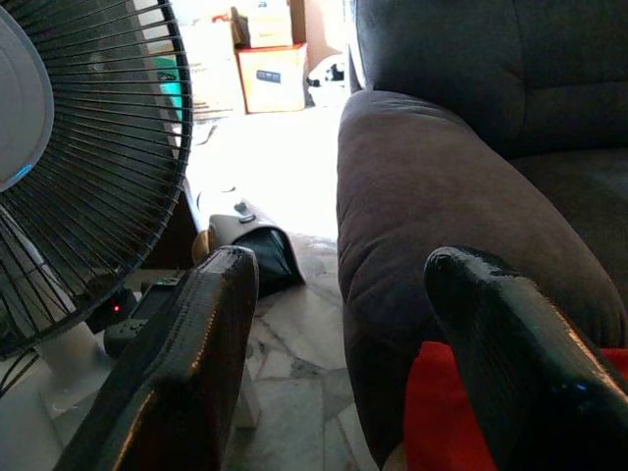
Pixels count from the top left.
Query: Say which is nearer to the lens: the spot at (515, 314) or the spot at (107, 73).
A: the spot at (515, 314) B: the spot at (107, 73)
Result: A
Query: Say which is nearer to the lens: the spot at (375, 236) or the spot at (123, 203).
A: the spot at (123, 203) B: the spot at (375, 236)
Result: A
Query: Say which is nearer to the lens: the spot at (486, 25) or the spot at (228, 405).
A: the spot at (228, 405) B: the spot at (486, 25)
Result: A
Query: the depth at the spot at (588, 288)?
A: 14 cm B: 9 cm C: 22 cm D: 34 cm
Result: D
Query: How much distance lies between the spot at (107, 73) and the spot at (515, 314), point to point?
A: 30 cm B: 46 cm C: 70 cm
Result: A
